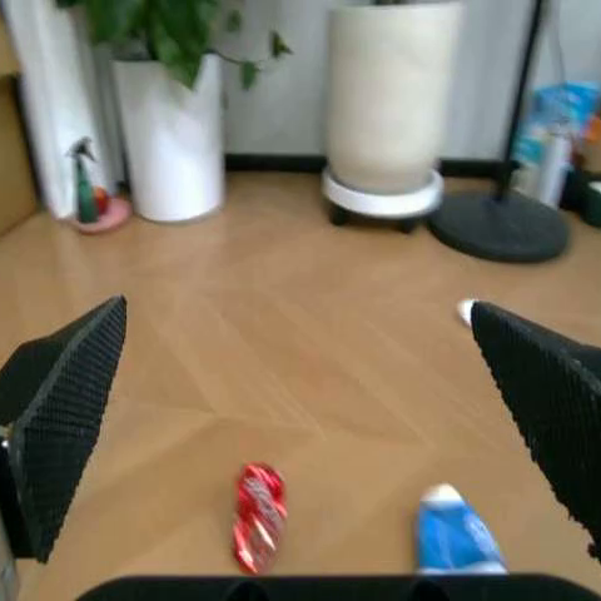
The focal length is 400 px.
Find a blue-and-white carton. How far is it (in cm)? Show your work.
Location: (457, 536)
Endpoints: (415, 529), (488, 529)
Apparent span = 488 - 415 = 73 px
Real span ≈ 9.7 cm
Depth = focal length * real span / apparent span = 400 * 9.7 / 73 = 53.2 cm
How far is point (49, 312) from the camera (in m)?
1.075
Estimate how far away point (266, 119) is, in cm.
177.8
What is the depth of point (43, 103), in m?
1.399
